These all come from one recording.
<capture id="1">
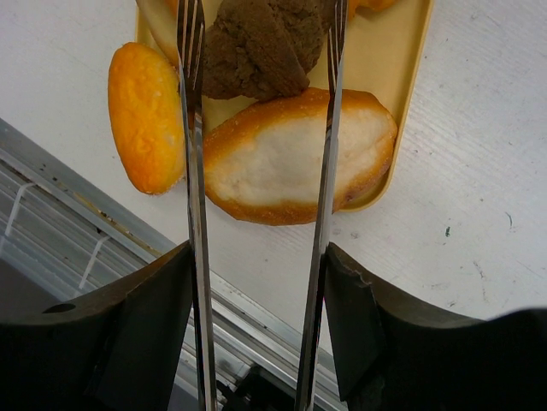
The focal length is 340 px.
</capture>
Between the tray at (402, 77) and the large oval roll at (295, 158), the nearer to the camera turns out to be the large oval roll.
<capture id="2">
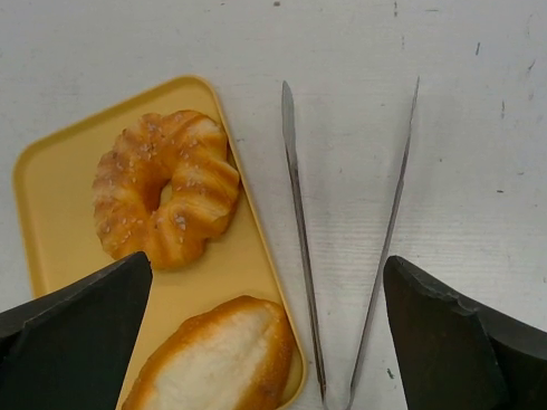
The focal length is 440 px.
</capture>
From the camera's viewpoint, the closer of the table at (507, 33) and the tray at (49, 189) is the table.
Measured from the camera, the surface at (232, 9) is 43.7 cm away.
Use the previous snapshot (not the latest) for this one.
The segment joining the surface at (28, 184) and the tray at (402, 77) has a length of 37.1 cm.
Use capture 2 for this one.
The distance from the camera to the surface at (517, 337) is 7.9 cm.
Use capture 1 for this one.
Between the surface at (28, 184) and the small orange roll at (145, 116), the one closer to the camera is the small orange roll at (145, 116).
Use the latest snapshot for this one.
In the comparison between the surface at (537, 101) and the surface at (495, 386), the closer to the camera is the surface at (495, 386).
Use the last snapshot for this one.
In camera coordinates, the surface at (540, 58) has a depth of 35.6 cm.
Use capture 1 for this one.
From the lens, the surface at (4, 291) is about 37.4 cm away.
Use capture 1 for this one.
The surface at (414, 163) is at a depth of 26.3 cm.
